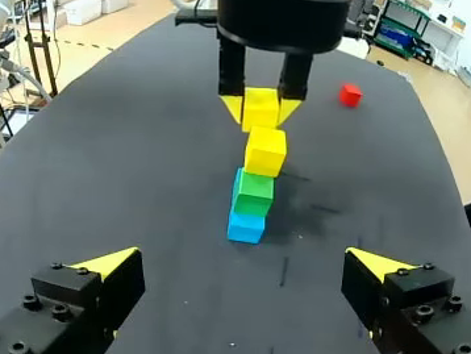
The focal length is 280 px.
### A time-of-flight sensor at the camera times light round trips. Which gives the longer round trip: the green cube at (x=251, y=190) or the red cube at (x=351, y=95)?
(a) the red cube
(b) the green cube
a

### Rotating the picture 90 degrees counterclockwise, which would sit farther right, the yellow cube at (x=266, y=144) or the blue cube at (x=246, y=229)?
(a) the blue cube
(b) the yellow cube
a

### If a function returns true when its first argument is farther from the camera, does `check(the blue cube at (x=246, y=229), the red cube at (x=351, y=95))` return true?
(a) no
(b) yes
a

### If the frame were rotated by two half-turns, where would the red cube at (x=351, y=95) sit relative to the green cube at (x=251, y=190), left or right?
(a) left
(b) right
b

### Which side of the red cube at (x=351, y=95), right or left, should a spoon go if it must sit between the red cube at (x=351, y=95) and the blue cube at (x=246, y=229) in the picture?
(a) left
(b) right
a

